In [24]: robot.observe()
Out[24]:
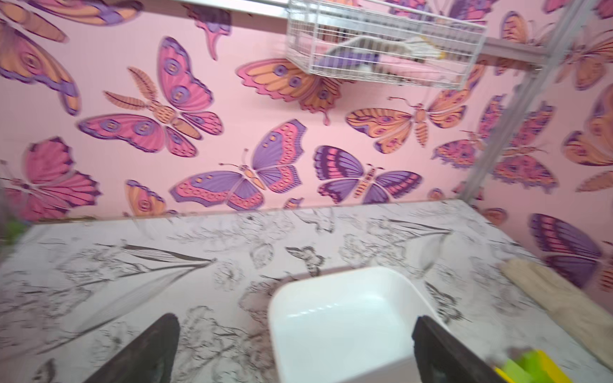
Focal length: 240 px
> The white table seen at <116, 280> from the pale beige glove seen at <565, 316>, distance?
about 0.816 metres
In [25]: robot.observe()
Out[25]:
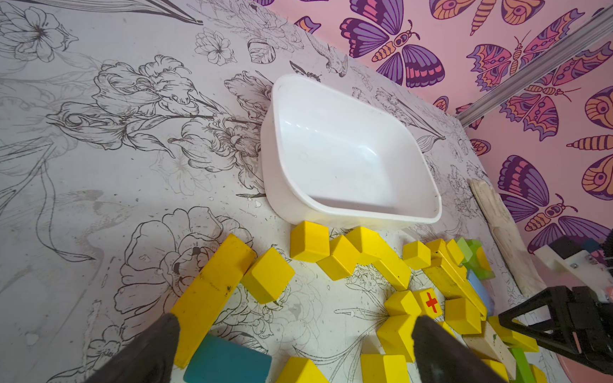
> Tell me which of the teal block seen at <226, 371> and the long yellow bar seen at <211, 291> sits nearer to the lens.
the teal block
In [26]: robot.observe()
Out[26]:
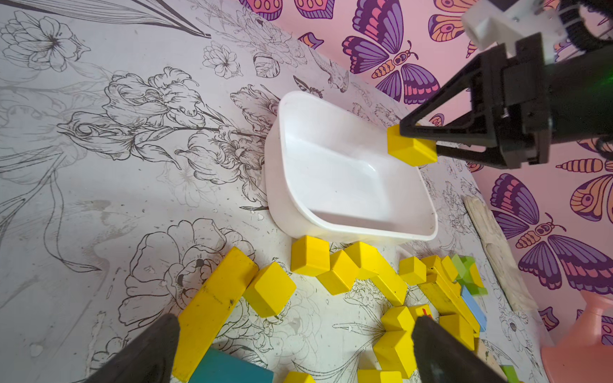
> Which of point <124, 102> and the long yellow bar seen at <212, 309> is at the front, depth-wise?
the long yellow bar seen at <212, 309>
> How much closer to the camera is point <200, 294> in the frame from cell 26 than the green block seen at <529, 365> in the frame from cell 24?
0.196 metres
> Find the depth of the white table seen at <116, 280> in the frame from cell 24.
about 0.389 metres
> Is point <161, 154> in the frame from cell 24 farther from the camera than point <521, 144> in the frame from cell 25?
nope
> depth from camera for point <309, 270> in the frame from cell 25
about 0.249 metres
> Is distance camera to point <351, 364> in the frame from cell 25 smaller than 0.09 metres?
nope
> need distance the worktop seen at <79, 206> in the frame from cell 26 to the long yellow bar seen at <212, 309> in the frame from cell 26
about 0.123 metres
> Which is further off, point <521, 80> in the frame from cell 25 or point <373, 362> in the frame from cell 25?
point <521, 80> in the frame from cell 25
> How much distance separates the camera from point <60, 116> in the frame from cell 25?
about 0.188 metres
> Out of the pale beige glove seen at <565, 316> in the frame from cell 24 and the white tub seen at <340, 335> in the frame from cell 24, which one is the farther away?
the pale beige glove
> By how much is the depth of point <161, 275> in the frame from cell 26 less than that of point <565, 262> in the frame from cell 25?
0.162 metres
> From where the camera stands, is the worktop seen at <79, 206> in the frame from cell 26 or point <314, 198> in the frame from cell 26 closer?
the worktop seen at <79, 206> in the frame from cell 26
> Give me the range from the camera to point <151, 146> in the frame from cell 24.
about 0.480 metres
